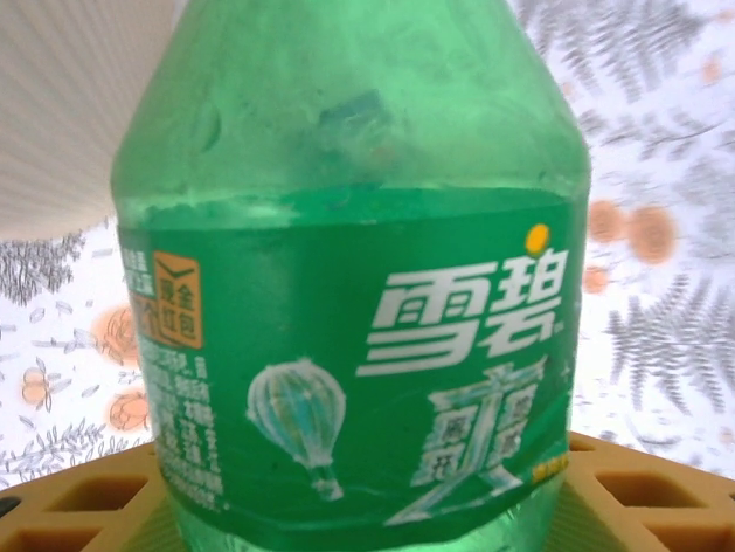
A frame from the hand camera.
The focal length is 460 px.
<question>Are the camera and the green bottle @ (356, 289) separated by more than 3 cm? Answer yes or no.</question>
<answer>yes</answer>
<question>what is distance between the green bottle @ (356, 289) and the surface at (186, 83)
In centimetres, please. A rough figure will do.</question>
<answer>Close to 3 cm.</answer>
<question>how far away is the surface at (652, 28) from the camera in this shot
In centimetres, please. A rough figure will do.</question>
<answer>The surface at (652, 28) sits about 32 cm away.</answer>
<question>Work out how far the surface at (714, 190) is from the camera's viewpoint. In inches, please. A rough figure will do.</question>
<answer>Looks like 13 in.</answer>
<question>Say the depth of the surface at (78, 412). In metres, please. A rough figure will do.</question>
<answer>About 0.23 m.</answer>
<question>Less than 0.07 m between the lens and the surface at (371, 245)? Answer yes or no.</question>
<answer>yes</answer>
